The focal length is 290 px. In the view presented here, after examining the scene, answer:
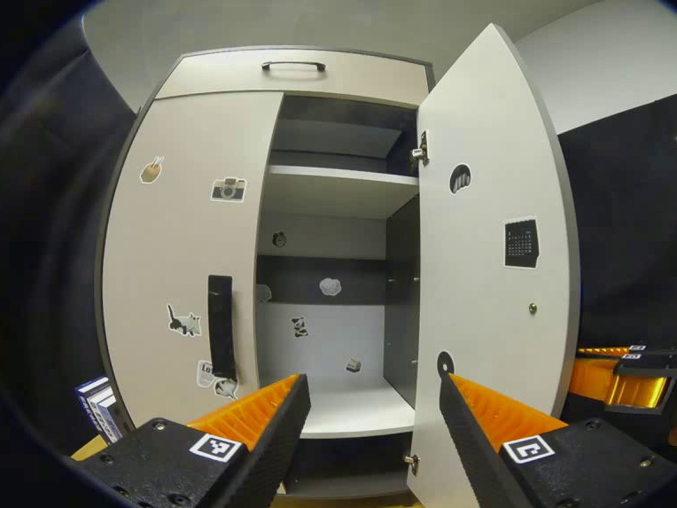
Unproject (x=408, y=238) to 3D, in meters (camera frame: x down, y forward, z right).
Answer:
(-0.031, 0.503, 0.128)

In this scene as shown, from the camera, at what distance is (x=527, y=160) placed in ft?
0.608

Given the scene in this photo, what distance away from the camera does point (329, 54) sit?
41.6cm

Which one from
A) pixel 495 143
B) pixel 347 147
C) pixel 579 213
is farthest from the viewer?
pixel 579 213

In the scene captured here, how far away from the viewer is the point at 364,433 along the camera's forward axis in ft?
1.155

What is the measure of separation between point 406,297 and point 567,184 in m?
0.387

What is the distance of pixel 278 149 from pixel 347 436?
0.704 m

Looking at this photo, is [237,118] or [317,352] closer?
[237,118]

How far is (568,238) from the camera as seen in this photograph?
151mm

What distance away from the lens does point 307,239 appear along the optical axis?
2.259 feet

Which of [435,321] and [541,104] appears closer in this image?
[541,104]

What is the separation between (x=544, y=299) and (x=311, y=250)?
1.852ft

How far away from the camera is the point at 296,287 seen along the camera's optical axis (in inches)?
26.74

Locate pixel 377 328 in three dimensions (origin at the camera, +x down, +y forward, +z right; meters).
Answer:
(0.210, 0.674, 0.094)

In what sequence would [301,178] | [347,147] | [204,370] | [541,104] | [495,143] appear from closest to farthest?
[541,104]
[495,143]
[204,370]
[301,178]
[347,147]

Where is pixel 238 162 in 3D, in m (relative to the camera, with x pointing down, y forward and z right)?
(-0.146, 0.370, -0.147)

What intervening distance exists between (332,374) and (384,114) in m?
0.675

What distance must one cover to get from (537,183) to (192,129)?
18.32 inches

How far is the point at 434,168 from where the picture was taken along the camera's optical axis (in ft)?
1.188

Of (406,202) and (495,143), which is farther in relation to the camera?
(406,202)

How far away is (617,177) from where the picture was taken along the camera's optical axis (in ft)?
2.015

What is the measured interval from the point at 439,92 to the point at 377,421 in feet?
1.931

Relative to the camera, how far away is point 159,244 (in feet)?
1.124
